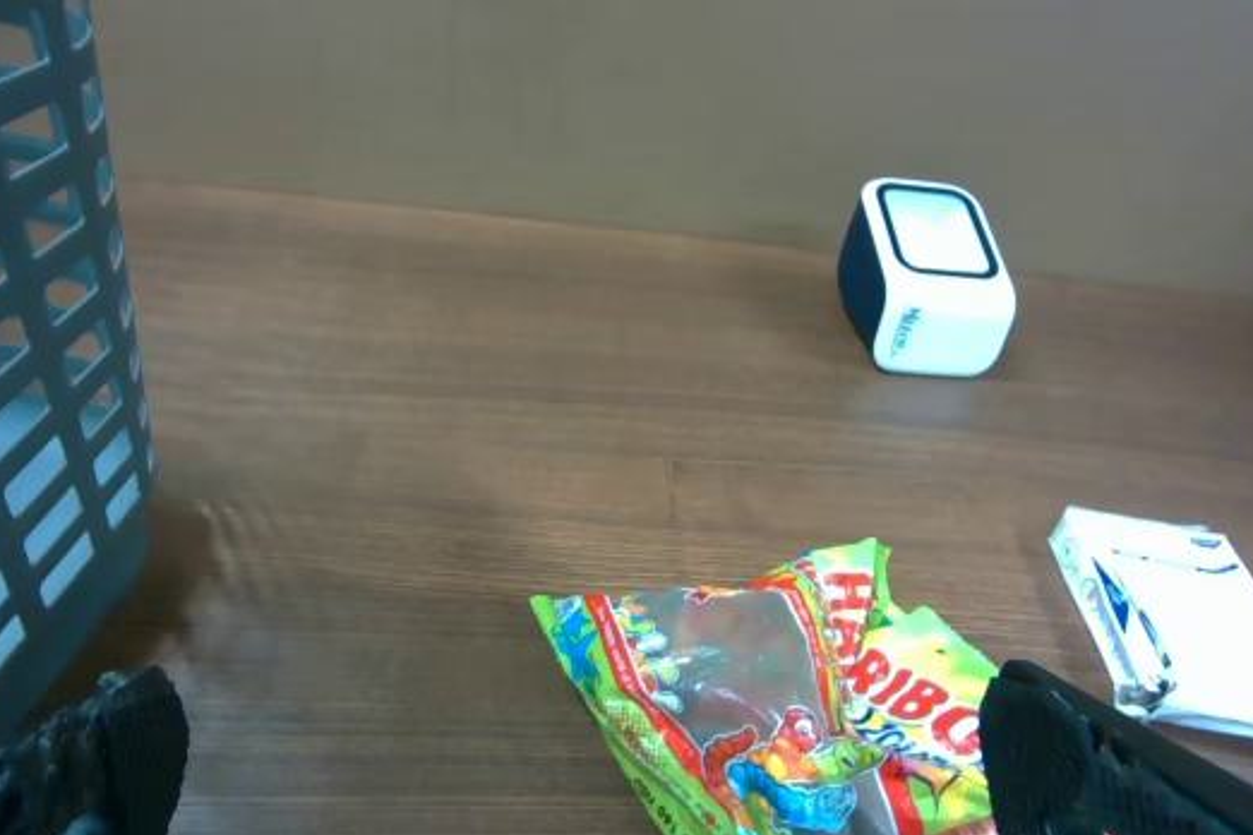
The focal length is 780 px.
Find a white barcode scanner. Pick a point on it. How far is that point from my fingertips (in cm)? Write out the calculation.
Where the fingertips would meet: pixel (580, 709), depth ~ 9.5 cm
White barcode scanner: pixel (930, 298), depth ~ 48.1 cm
Ahead = object depth - fingertip depth = 48.1 - 9.5 = 38.6 cm
Right of the fingertips ~ 21.2 cm
Down from the fingertips ~ -11.8 cm
Total distance = sqrt(ahead**2 + right**2 + down**2) = sqrt(38.6**2 + 21.2**2 + (-11.8)**2) = 45.6 cm
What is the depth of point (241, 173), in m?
0.600
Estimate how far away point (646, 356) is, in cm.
49.1
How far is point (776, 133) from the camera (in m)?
0.584
